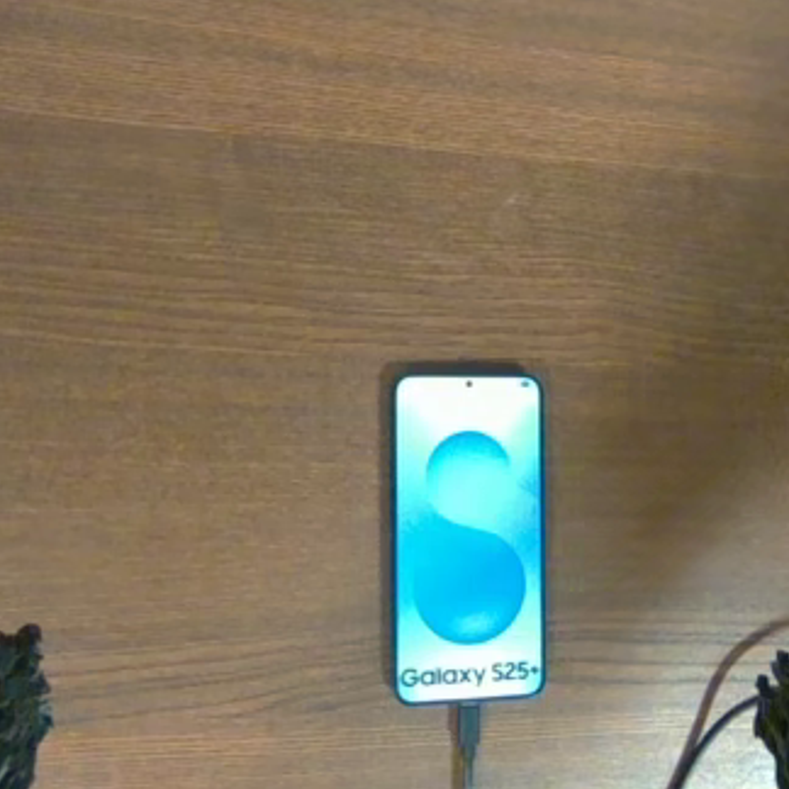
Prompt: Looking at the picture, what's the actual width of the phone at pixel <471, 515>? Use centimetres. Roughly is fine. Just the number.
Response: 7

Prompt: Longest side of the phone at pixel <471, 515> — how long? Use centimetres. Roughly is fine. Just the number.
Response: 16

